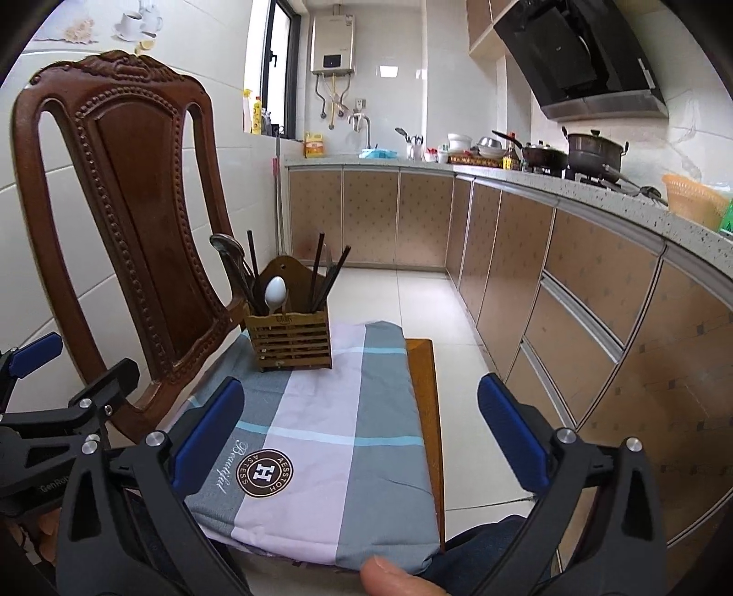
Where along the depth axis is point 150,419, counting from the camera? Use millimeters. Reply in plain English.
The camera sees point 150,419 at a depth of 288 millimeters.
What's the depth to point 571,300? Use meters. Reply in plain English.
Seen from the camera, point 571,300 lies at a depth of 0.590 meters.
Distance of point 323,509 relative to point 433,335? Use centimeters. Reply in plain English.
The vector from point 433,335 to point 323,509 has a length of 118.5 centimeters.
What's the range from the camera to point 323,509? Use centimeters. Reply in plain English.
Point 323,509 has a depth from the camera of 27.1 centimeters.
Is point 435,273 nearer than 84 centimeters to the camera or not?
no
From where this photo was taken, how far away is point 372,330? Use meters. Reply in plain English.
The estimated depth of point 372,330 from the camera is 0.620 meters.
